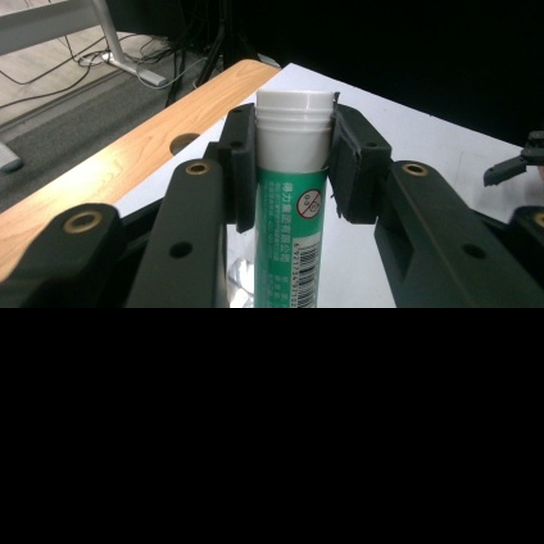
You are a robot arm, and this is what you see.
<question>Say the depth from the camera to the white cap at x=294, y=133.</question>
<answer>Depth: 0.098 m.</answer>
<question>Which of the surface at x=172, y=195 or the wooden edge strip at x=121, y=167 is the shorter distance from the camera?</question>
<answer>The surface at x=172, y=195 is the nearer one.</answer>
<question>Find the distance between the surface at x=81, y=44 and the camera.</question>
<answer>Estimated at 1.803 m.</answer>
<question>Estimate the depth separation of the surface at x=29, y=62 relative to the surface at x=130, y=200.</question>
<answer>1.333 m farther.</answer>
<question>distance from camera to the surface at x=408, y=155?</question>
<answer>Its depth is about 0.359 m.</answer>
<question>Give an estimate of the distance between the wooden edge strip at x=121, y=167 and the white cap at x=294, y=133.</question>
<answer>It's about 0.313 m.</answer>
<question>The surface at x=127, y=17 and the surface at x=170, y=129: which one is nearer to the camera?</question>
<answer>The surface at x=170, y=129, I think.</answer>
